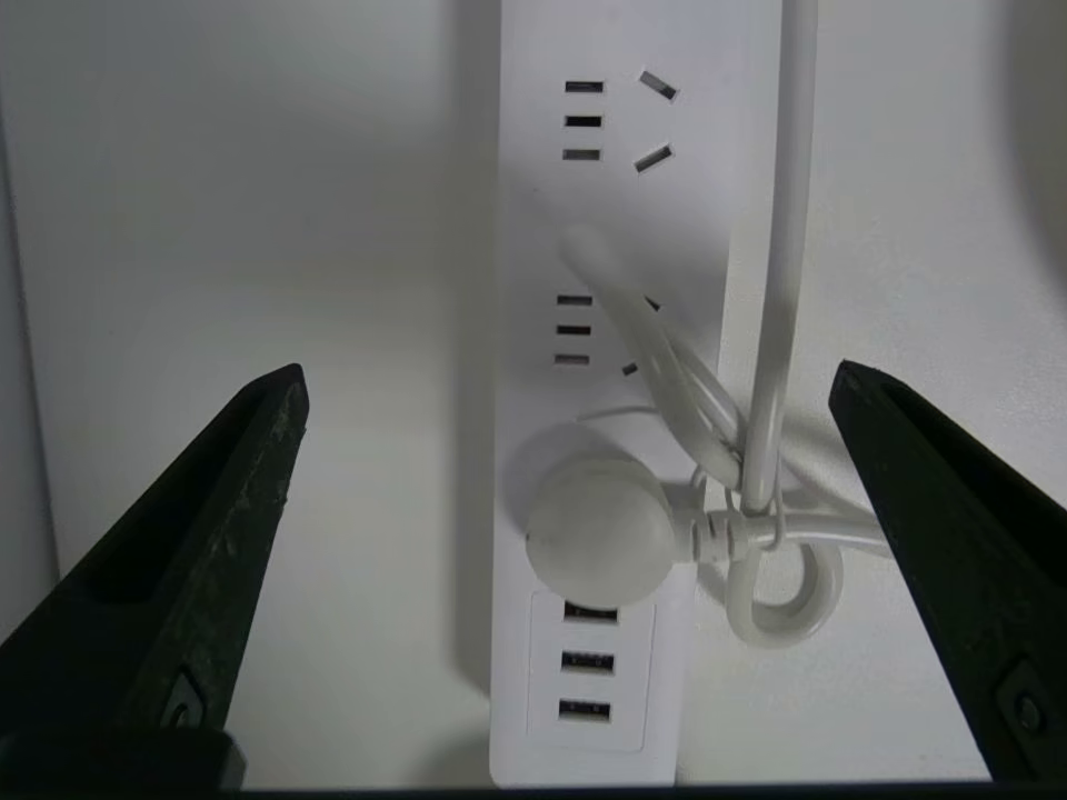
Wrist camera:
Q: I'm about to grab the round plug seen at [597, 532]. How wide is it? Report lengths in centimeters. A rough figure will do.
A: around 3 centimeters
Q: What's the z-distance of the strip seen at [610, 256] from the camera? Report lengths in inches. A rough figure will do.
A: around 6 inches
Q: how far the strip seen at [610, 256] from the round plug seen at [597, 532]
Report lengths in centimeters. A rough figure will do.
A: around 6 centimeters
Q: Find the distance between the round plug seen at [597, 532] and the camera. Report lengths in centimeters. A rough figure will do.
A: around 15 centimeters
